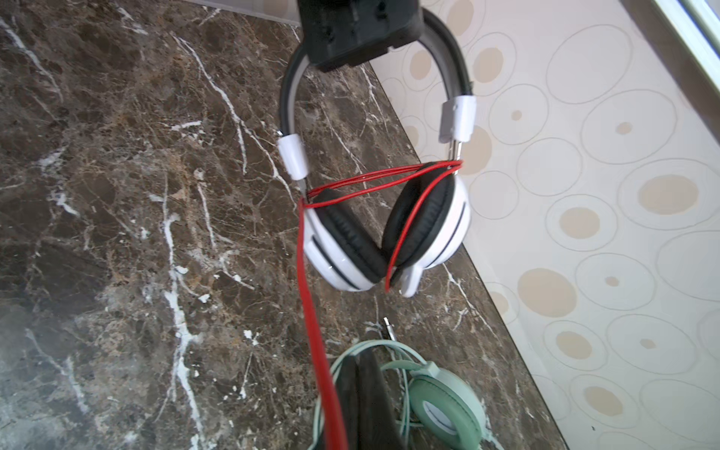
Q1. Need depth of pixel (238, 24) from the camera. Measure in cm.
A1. 46.0 cm

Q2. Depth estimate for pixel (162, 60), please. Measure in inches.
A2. 14.1 in

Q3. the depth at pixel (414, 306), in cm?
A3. 45.1 cm

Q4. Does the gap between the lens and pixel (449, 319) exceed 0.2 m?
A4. yes

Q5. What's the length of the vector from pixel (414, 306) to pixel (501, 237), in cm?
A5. 27.8 cm

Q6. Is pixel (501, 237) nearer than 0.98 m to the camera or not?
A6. yes

